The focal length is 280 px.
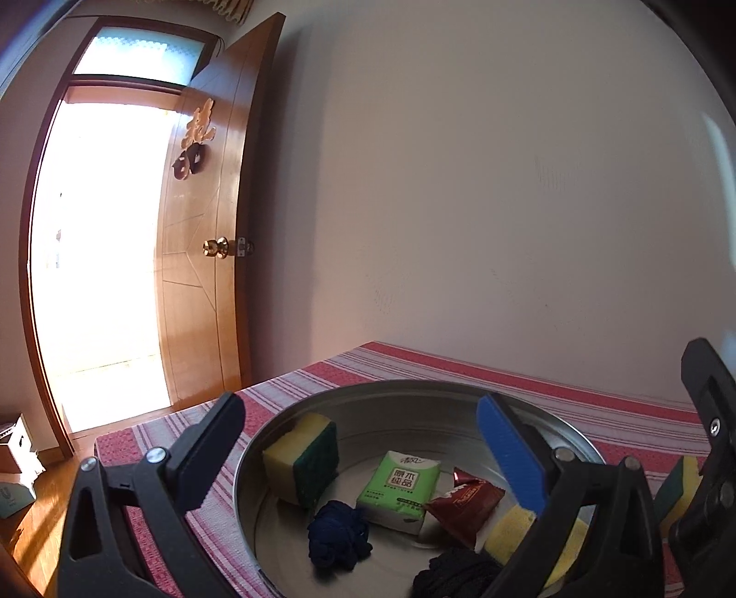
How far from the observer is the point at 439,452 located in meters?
0.25

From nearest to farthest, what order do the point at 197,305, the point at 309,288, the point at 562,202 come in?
the point at 562,202 → the point at 309,288 → the point at 197,305

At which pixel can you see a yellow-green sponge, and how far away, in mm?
[303,460], 172 mm

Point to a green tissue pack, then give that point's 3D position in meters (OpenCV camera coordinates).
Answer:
[399, 489], at (0.029, 0.125, 0.172)

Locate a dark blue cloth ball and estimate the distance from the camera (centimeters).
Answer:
[338,536], 12.9 centimeters

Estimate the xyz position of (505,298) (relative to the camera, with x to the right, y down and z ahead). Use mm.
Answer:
(273, -30, 478)

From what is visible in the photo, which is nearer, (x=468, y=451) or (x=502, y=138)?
(x=468, y=451)

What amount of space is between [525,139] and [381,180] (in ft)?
1.10

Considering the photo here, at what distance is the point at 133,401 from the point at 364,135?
2121mm

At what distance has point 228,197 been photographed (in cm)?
71.1

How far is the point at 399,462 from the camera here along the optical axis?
8.00 inches

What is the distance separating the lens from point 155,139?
1263 mm

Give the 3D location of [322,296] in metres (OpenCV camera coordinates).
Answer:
(-0.097, -0.046, 0.737)

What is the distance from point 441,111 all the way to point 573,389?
2.034 ft

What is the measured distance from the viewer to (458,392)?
0.27m

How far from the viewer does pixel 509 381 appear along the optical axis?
440 mm

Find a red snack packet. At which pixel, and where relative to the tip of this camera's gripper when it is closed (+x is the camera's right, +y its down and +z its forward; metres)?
[464, 503], offset (0.074, 0.097, 0.023)

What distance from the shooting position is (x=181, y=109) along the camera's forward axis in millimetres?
919

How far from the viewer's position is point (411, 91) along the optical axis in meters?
0.50

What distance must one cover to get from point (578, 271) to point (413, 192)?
369 millimetres

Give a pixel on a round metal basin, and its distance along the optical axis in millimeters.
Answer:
(405, 400), 276 millimeters

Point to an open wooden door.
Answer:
[207, 257]

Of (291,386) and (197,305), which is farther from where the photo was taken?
(197,305)
